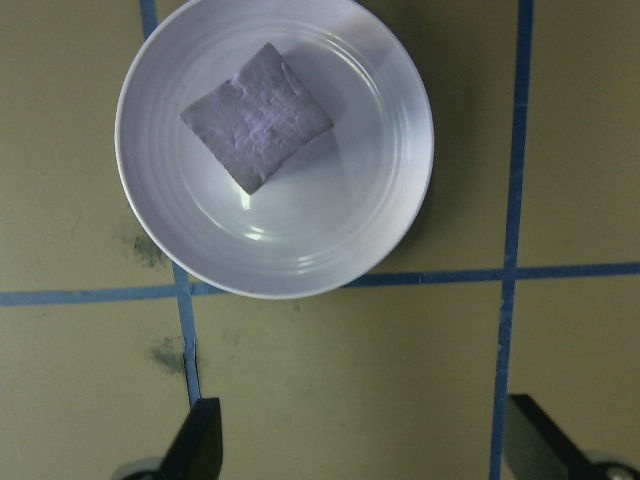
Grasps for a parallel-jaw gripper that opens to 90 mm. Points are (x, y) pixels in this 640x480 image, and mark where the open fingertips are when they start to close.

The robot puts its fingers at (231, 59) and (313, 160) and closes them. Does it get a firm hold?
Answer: Yes

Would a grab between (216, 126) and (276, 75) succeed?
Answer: No

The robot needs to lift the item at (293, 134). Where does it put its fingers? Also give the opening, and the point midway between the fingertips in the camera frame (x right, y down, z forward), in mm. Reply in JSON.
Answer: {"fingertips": [[211, 163], [316, 73]], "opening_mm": 89, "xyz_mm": [-40, -76, 298]}

